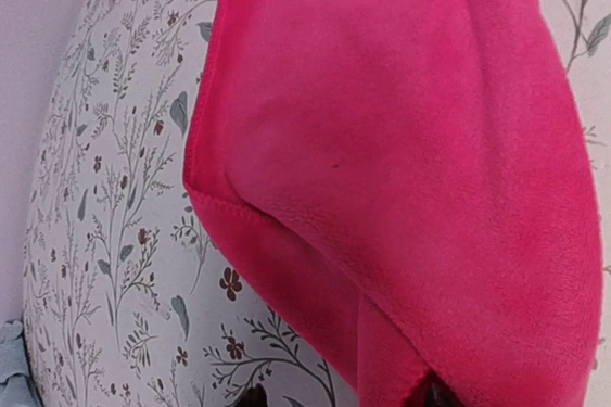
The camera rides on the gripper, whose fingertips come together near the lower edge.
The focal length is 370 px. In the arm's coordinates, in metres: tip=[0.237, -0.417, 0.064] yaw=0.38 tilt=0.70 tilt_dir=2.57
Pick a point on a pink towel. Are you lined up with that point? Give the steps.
Pink towel: at (389, 170)
Going straight down, the gripper lands at: (367, 387)
Error right in the image ≈ -0.003 m
Error up in the image ≈ 0.074 m
Image right, in the arm's axes = (cos(yaw), sin(yaw)) = (cos(0.38), sin(0.38)) = (0.929, 0.371)
Image up, in the arm's axes = (-sin(yaw), cos(yaw)) = (-0.371, 0.929)
Move = error right × image right + error up × image up = -0.003 × (0.929, 0.371) + 0.074 × (-0.371, 0.929) = (-0.030, 0.068) m
Target = tip + move = (0.237, -0.417) + (-0.030, 0.068) = (0.207, -0.349) m
Distance to move = √((-0.030)² + 0.068²) = 0.074 m
Lined up (within 0.02 m)? 0.074 ≥ 0.02, so no
